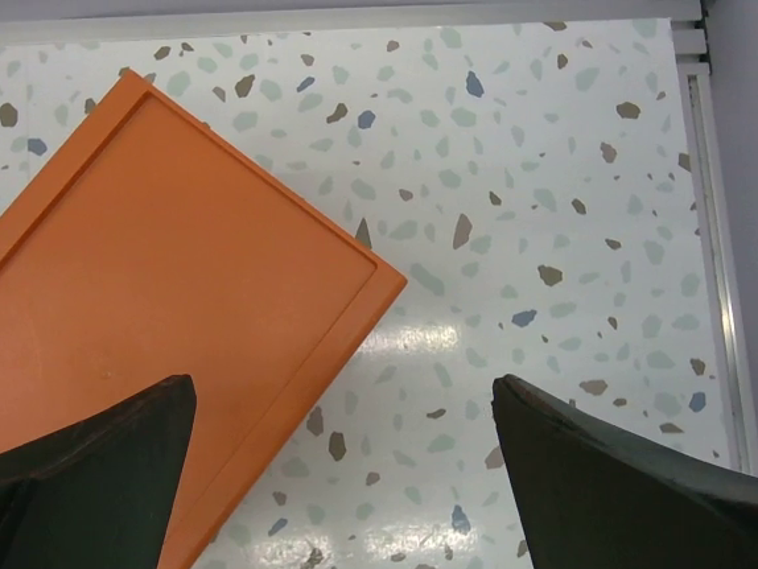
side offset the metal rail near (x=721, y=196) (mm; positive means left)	-300
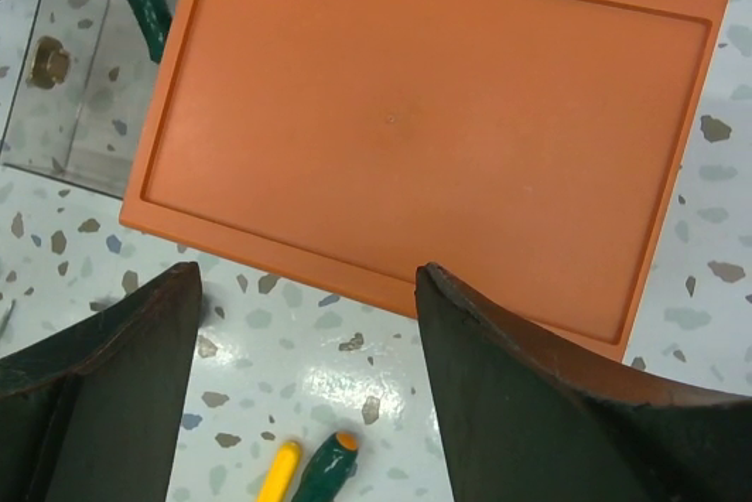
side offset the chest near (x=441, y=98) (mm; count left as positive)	-58
